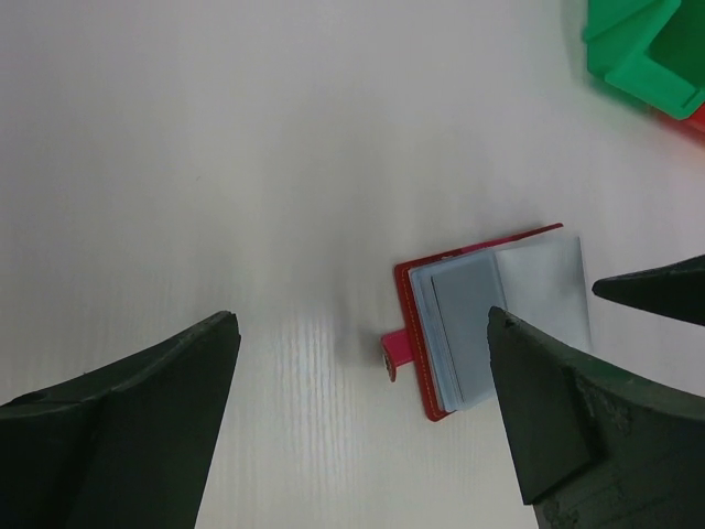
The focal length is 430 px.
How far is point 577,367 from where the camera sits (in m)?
0.092

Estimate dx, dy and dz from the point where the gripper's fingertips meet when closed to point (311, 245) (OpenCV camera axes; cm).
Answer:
(-2.8, -3.1, 10.3)

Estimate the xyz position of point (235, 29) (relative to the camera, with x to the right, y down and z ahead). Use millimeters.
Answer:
(-70, -135, 243)

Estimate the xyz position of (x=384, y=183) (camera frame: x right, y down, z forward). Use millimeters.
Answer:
(17, -53, 280)

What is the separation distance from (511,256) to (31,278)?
0.281 m

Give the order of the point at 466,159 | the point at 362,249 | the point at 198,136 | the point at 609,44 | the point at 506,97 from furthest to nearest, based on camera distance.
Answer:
the point at 609,44, the point at 506,97, the point at 466,159, the point at 362,249, the point at 198,136

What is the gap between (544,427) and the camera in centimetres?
10.1

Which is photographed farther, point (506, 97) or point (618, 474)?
point (506, 97)

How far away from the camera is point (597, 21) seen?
37.8 centimetres

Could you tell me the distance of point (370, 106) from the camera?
0.923 feet

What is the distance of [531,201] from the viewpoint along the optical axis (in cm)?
34.4

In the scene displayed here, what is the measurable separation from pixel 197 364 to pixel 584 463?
0.303 ft

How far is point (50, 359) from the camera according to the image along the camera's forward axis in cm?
18.8

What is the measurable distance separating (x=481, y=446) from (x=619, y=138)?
1.054 ft

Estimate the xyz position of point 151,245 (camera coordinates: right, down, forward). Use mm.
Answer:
(-102, -10, 212)

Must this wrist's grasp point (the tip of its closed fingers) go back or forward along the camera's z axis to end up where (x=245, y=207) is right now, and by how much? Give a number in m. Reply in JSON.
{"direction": "forward", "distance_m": 0.087}

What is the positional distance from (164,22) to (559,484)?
0.869ft

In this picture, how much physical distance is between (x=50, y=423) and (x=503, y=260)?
0.945 ft

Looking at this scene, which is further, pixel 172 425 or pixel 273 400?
pixel 273 400

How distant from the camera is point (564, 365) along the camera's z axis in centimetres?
9.4

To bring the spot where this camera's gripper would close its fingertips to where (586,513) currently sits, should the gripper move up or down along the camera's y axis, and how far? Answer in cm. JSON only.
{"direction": "down", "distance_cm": 2.9}

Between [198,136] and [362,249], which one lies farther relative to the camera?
[362,249]

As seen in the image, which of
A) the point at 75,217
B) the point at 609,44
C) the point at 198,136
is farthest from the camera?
the point at 609,44

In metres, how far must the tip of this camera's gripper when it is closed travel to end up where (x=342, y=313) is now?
0.109

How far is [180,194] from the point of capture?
22.1 centimetres

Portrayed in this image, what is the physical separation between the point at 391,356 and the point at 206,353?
0.518 ft

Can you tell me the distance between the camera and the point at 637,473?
0.067 m
